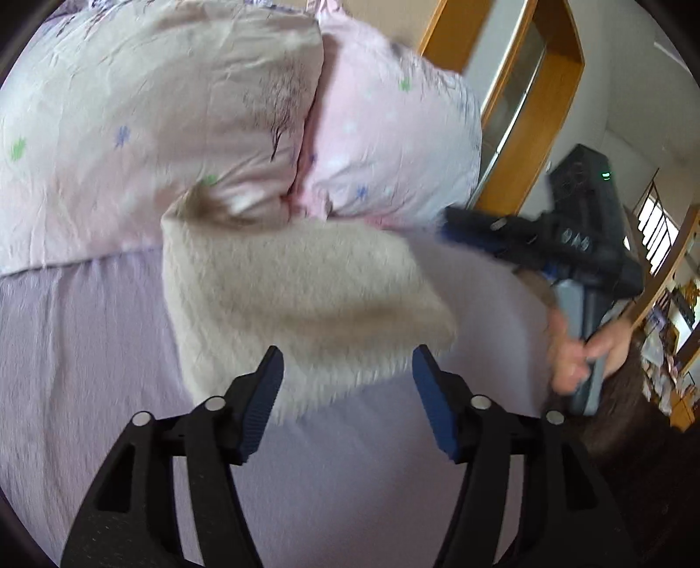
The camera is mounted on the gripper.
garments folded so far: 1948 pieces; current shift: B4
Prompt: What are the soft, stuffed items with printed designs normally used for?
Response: Resting your head on

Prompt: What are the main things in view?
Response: Pillows, a fuzzy cream garment, a purple sheet, black grippers, a hand

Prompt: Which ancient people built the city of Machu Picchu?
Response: The Inca built Machu Picchu.

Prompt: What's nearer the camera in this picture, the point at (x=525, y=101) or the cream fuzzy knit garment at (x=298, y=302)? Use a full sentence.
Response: In the depth comparison of the point at (x=525, y=101) and the cream fuzzy knit garment at (x=298, y=302), the closer one is the cream fuzzy knit garment.

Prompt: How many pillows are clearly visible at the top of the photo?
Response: There are two pillows.

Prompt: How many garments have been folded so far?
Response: 1948 pieces have been folded so far.

